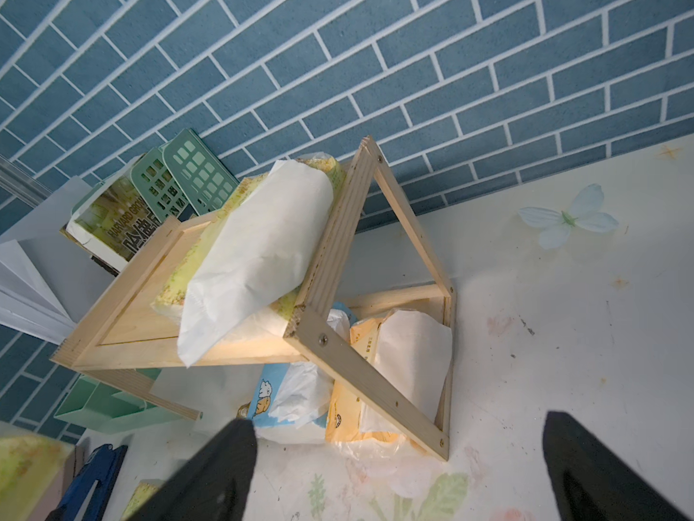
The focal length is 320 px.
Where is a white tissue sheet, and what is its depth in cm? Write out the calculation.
Position in the image: (259, 257)
Edges: (202, 355), (311, 168)
Size in the image = √((311 − 202)² + (355 − 168)²) = 216 px
Actual size ≈ 12.8 cm
Depth = focal length × actual size / size in the image = 320 × 12.8 / 216 = 19.0 cm
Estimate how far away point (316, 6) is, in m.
0.399
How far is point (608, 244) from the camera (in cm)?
37.8
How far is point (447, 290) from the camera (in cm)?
40.4
